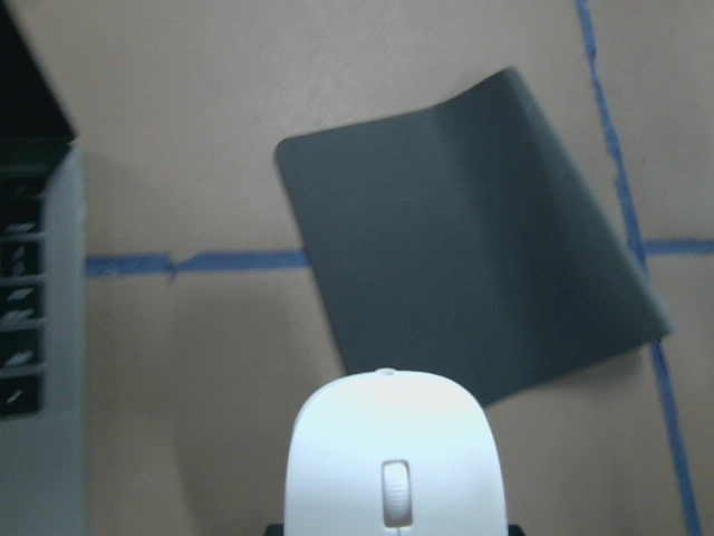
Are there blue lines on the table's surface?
Yes, there are.
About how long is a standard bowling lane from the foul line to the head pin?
It is 60 feet, or about 18.3 metres, long.
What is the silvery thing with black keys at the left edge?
It looks like part of a laptop computer.
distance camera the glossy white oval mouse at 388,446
136 mm
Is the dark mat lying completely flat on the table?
No, one side curls up.
